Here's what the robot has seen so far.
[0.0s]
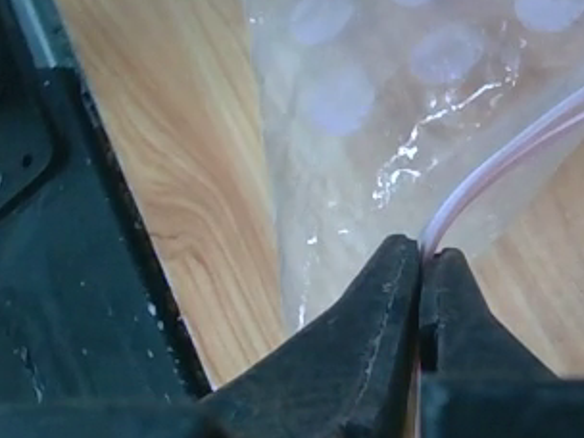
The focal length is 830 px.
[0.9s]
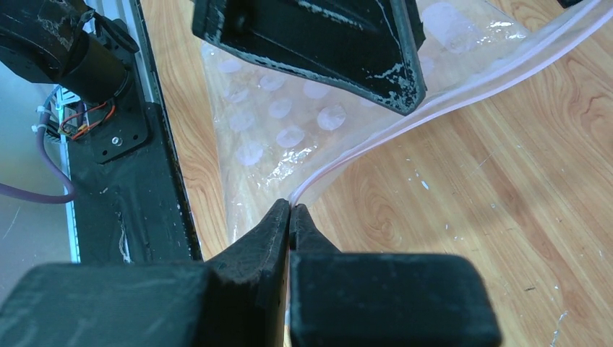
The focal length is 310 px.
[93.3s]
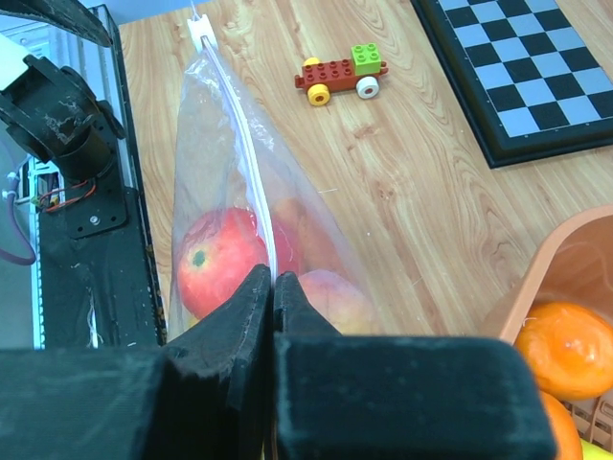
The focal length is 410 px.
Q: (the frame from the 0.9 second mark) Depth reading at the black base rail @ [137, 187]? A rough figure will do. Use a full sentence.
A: The depth of the black base rail @ [137, 187] is 326 millimeters.
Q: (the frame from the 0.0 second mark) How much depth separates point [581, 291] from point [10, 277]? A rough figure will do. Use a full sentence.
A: The additional distance from the camera to point [10, 277], beyond point [581, 291], is 141 millimeters.
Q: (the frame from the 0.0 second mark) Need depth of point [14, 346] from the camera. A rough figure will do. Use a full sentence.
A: From the lens, point [14, 346] is about 390 millimeters away.
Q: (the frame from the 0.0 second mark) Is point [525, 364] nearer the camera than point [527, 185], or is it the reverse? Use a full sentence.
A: Of point [527, 185] and point [525, 364], the one nearer the lens is point [525, 364].
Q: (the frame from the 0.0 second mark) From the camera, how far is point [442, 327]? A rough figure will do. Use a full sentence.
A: Point [442, 327] lies at roughly 100 millimeters from the camera.
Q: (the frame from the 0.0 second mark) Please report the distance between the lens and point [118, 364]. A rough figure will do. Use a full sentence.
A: From the lens, point [118, 364] is about 359 millimeters away.
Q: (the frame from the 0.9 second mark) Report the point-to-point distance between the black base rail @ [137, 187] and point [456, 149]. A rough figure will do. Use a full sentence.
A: Measured in 3D, the distance from the black base rail @ [137, 187] to point [456, 149] is 316 millimeters.
